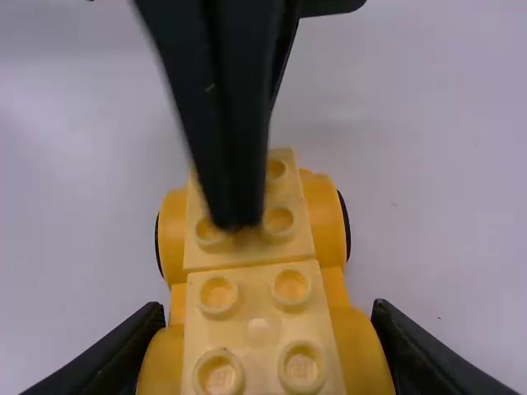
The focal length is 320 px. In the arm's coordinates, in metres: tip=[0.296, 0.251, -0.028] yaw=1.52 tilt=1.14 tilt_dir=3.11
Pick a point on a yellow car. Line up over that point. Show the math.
Yellow car: at (256, 289)
Where the gripper would land: (266, 319)
Gap right in the picture ≈ -0.001 m
Gap up in the picture ≈ -0.003 m
Picture right, in the arm's axes = (cos(yaw), sin(yaw)) = (cos(1.52), sin(1.52)) = (0.051, 0.999)
Picture up, in the arm's axes = (-sin(yaw), cos(yaw)) = (-0.999, 0.051)
Move = gap right × picture right + gap up × picture up = -0.001 × (0.051, 0.999) + (-0.003) × (-0.999, 0.051) = (0.003, -0.001) m
Target = tip + move = (0.296, 0.251) + (0.003, -0.001) = (0.299, 0.250) m
Distance to move = √(0.003² + (-0.001)²) = 0.003 m
Lined up to begin with (within 0.02 m)? 0.003 < 0.02, so yes
